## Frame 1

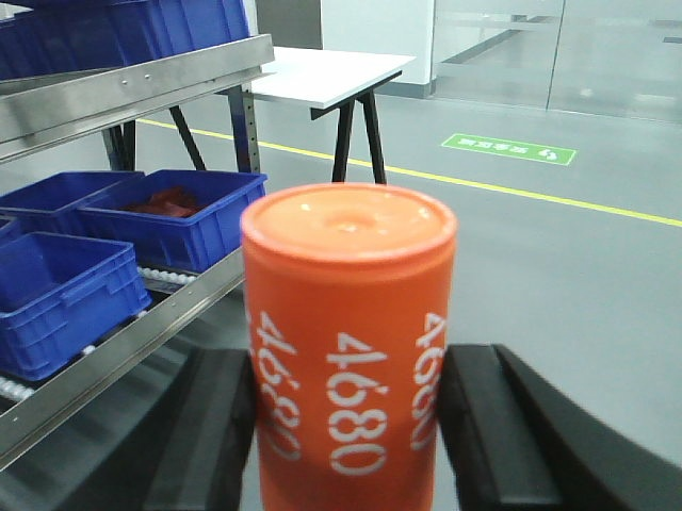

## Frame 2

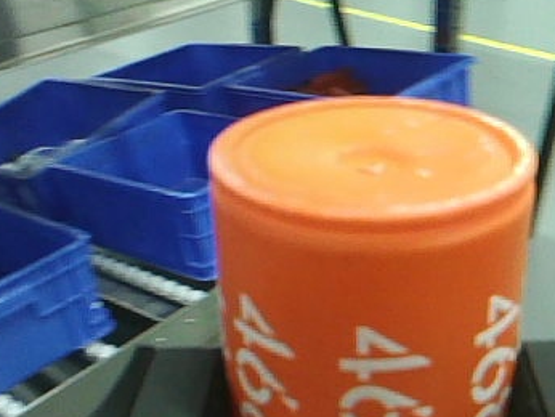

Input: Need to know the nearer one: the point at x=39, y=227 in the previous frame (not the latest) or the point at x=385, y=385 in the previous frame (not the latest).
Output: point at x=385, y=385 in the previous frame (not the latest)
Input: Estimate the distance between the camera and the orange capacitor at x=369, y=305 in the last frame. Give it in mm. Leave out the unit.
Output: 89
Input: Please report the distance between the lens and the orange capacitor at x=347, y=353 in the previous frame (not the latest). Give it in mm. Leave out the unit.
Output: 94
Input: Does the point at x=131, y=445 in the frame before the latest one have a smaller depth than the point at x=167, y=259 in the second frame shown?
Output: Yes.
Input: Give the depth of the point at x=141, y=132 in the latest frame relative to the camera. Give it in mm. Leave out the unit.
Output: 1441
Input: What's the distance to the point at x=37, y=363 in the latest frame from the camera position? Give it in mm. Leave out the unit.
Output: 1154
